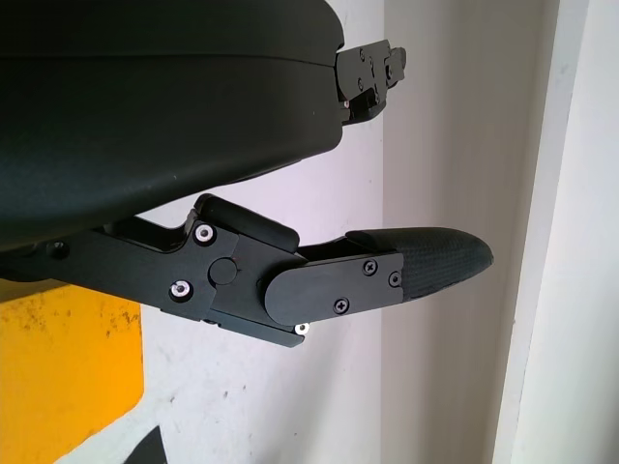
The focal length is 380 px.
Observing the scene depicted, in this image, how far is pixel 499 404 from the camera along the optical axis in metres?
0.528

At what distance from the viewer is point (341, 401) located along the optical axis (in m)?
0.446

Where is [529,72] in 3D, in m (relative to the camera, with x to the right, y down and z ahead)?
(0.228, -0.162, 0.388)

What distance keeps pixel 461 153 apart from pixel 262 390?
0.346 meters

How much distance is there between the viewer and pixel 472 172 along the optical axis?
0.453 m

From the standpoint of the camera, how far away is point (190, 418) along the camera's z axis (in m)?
0.215

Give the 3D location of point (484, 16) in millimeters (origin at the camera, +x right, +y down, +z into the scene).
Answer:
(185, -223, 396)

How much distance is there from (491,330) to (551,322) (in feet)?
0.231

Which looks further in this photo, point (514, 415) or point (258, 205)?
point (514, 415)

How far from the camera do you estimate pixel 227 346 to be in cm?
25.2

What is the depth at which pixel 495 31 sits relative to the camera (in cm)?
39.4

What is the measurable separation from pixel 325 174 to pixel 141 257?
0.291m

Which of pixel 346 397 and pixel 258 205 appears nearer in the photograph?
pixel 258 205

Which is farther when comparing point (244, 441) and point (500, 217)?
point (500, 217)

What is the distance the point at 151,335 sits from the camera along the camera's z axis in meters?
0.192

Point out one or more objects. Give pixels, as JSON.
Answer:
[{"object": "yellow block", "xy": [68, 371]}]

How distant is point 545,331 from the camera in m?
0.478

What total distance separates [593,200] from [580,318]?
15.3cm
